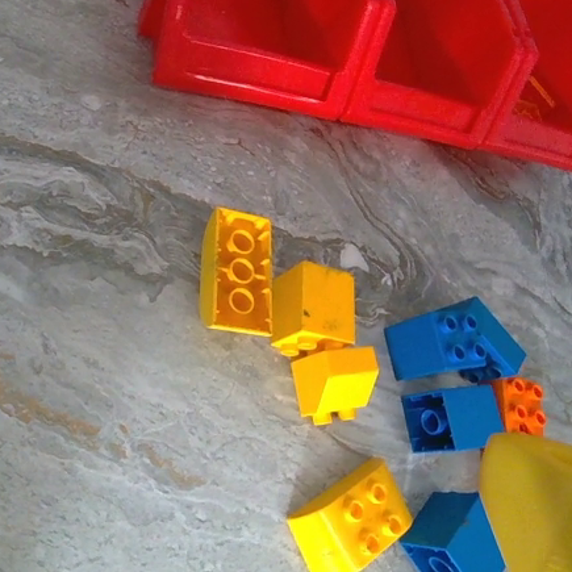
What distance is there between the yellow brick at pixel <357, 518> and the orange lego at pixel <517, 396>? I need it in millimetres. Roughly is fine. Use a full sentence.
Going straight from the yellow brick at pixel <357, 518> to the orange lego at pixel <517, 396> covers 144 mm.
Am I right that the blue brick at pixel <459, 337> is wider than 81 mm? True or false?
False
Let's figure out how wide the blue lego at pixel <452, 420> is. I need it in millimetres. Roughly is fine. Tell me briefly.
The blue lego at pixel <452, 420> measures 32 mm across.
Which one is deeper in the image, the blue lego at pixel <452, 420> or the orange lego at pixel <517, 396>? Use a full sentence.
Of the pair the orange lego at pixel <517, 396> and the blue lego at pixel <452, 420>, the one farther out is the orange lego.
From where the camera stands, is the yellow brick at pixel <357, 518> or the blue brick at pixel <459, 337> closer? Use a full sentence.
Of the yellow brick at pixel <357, 518> and the blue brick at pixel <459, 337>, the camera is closer to the yellow brick.
